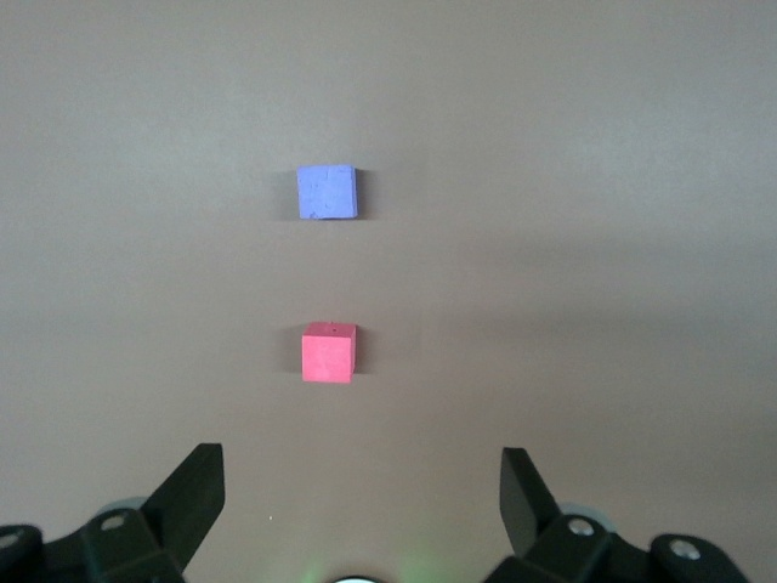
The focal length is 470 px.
In the photo, which way is away from the purple-blue cube @ <327, 192> for the gripper, vertically speaking? down
What lateral direction should the gripper take to retreat from the pinkish-red cube @ <329, 354>? right
vertically in the picture, does the pinkish-red cube @ <329, 354> go down or up to reach the purple-blue cube @ <327, 192>? up
Looking at the picture, are the fingertips to the right or to the left of the purple-blue cube @ <327, 192>? right
